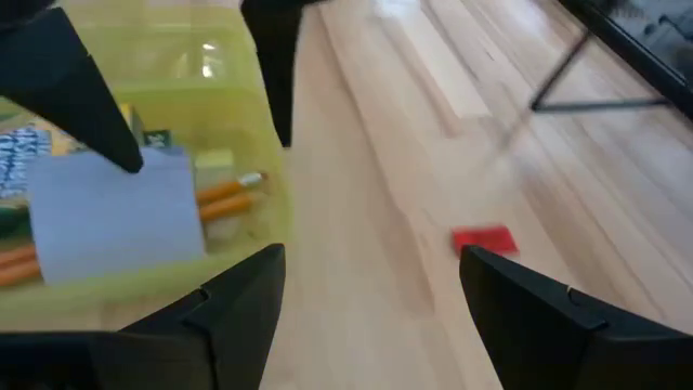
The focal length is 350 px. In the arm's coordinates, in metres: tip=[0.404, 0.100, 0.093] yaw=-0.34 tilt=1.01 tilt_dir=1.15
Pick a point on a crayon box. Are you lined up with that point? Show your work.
Crayon box: at (22, 153)
Going straight down, the gripper lands at: (335, 349)
Offset right in the picture ≈ -0.191 m
Offset up in the picture ≈ 0.093 m
Picture right, in the arm's axes = (cos(yaw), sin(yaw)) = (cos(-0.34), sin(-0.34)) = (0.943, -0.333)
Picture up, in the arm's axes = (-sin(yaw), cos(yaw)) = (0.333, 0.943)
Move = offset right · picture right + offset up · picture up = -0.191 · (0.943, -0.333) + 0.093 · (0.333, 0.943) = (-0.149, 0.151) m
Target = tip + move = (0.404, 0.100) + (-0.149, 0.151) = (0.255, 0.251) m
Distance to move = √((-0.149)² + 0.151²) = 0.212 m
Lined up (within 0.02 m)? 0.212 ≥ 0.02, so no
